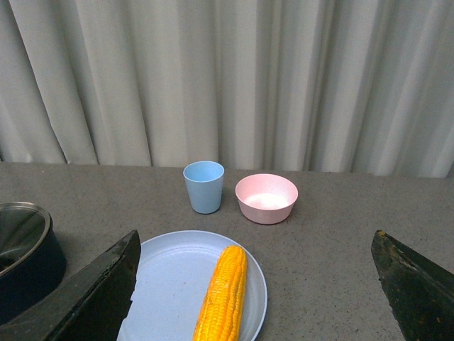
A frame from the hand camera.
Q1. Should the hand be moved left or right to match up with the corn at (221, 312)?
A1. left

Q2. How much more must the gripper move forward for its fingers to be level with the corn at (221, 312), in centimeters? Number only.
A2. 12.2

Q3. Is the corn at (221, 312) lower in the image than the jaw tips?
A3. yes

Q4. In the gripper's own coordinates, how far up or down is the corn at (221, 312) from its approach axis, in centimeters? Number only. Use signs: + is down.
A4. 22.7

